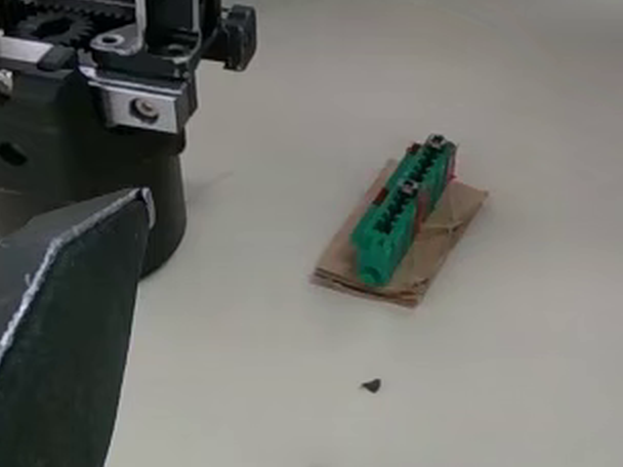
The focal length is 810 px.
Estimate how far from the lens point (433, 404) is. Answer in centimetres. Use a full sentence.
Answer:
Point (433, 404) has a depth from the camera of 17.7 centimetres.
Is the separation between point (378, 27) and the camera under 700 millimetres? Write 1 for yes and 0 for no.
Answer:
1
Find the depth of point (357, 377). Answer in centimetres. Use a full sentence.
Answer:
From the viewpoint of this photo, point (357, 377) is 18.2 centimetres away.
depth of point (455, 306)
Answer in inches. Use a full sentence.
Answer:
The camera sees point (455, 306) at a depth of 7.8 inches.
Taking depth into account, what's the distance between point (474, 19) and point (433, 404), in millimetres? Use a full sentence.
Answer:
A string stretched from point (474, 19) to point (433, 404) would measure 177 millimetres.
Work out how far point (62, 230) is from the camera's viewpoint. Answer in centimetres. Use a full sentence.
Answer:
The camera is separated from point (62, 230) by 8.4 centimetres.
